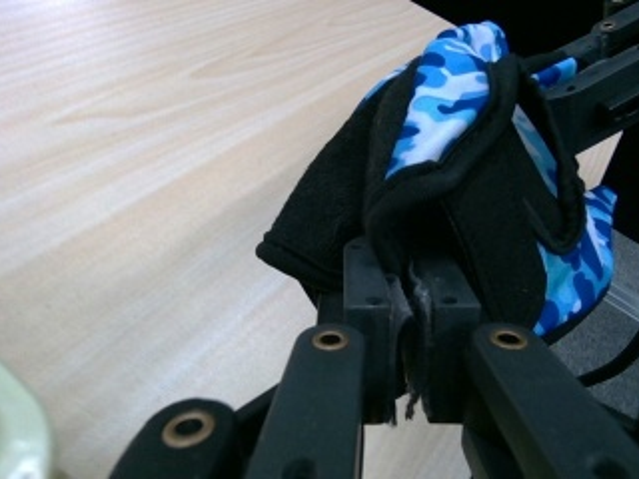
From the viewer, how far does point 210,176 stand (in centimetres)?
23.6

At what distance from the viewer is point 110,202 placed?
21.3cm

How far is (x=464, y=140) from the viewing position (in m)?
0.088

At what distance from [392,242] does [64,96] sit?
241 millimetres

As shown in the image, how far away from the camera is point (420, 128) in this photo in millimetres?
89

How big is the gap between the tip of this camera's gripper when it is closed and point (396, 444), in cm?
9.1

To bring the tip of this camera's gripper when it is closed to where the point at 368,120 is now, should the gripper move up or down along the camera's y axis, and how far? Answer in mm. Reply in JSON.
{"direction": "up", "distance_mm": 36}

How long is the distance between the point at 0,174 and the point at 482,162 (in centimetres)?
21.8

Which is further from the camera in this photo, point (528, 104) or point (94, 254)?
point (94, 254)

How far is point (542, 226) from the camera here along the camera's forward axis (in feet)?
0.322

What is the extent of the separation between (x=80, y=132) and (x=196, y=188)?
2.75 inches

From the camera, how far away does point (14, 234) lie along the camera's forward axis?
193 mm

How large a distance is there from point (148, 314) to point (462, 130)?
0.476 ft

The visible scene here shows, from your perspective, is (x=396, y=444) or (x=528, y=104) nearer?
(x=528, y=104)

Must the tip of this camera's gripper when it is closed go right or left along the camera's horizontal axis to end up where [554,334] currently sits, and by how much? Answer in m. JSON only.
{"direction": "right", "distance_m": 0.046}

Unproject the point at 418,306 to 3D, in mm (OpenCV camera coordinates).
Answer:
(19, 13, 82)

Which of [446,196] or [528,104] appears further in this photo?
[528,104]

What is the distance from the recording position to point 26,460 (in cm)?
7.3

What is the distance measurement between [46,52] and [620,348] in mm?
1461

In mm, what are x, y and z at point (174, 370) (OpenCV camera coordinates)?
(-54, 50, 169)

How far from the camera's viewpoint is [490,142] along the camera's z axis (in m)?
0.088

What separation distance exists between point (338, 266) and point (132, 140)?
0.611ft

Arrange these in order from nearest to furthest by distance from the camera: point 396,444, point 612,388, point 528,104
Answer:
1. point 528,104
2. point 396,444
3. point 612,388

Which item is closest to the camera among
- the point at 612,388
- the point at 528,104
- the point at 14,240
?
the point at 528,104

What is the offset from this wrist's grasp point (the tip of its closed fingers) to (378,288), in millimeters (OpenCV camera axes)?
(-8, 2, -31)

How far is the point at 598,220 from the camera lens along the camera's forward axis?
0.410 ft

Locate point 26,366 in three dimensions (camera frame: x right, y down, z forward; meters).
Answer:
(-0.102, 0.045, 0.161)
